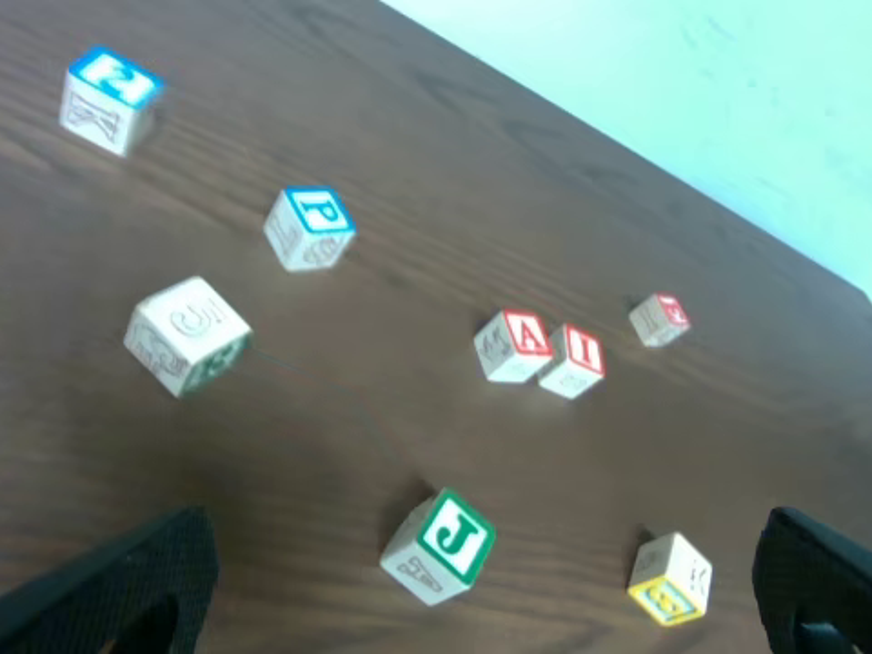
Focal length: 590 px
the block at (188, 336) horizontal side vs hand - left
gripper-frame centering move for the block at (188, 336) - left 11 cm, down 3 cm
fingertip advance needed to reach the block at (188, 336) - 12 cm
